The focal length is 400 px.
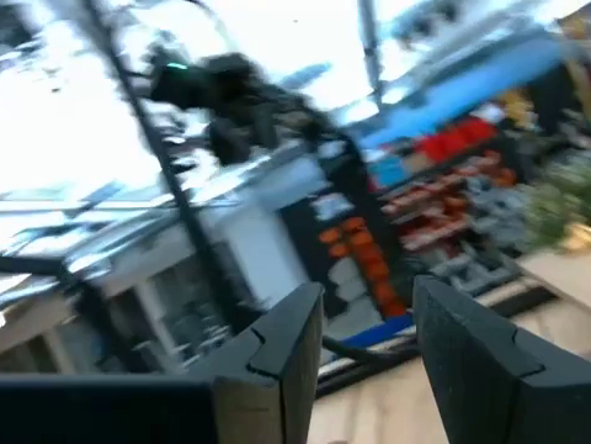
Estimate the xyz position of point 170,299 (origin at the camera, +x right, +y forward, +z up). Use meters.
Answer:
(-1.487, 4.891, -0.924)

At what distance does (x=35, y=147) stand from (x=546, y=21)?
528.7 centimetres

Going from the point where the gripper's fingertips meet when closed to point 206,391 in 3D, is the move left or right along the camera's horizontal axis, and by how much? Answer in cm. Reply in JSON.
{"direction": "left", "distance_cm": 2.7}

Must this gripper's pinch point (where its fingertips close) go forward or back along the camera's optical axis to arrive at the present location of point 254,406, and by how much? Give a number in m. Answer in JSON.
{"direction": "back", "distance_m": 0.063}

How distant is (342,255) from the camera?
2950mm

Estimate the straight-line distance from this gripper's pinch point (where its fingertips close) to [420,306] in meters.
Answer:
0.02

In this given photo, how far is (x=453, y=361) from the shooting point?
0.251 ft

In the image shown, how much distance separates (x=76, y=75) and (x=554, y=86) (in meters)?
4.61

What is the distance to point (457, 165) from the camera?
7.299ft

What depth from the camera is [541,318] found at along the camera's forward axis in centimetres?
64.5

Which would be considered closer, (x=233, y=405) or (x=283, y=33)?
(x=233, y=405)

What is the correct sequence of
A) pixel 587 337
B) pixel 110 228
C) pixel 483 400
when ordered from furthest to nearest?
1. pixel 110 228
2. pixel 587 337
3. pixel 483 400

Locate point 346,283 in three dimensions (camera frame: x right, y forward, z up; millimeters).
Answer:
(389, 2966, -458)

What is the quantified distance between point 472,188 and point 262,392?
2.40 m

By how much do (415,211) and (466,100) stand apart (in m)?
2.56

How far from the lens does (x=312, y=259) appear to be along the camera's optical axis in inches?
189.10

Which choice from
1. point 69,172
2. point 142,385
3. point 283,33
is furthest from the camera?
point 69,172

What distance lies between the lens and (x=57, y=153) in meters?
3.98

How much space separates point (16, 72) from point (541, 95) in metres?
4.85

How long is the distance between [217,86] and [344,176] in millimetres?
319

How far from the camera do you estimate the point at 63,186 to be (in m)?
4.34

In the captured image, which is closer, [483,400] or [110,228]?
[483,400]

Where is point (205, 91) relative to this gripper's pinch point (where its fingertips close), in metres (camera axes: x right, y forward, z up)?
(-0.133, 0.405, 0.183)

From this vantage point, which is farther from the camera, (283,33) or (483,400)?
(283,33)

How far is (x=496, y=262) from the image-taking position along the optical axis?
7.190 ft

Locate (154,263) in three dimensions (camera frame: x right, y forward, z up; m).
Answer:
(-1.693, 4.949, -0.500)

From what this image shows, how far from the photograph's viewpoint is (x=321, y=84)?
4.26m
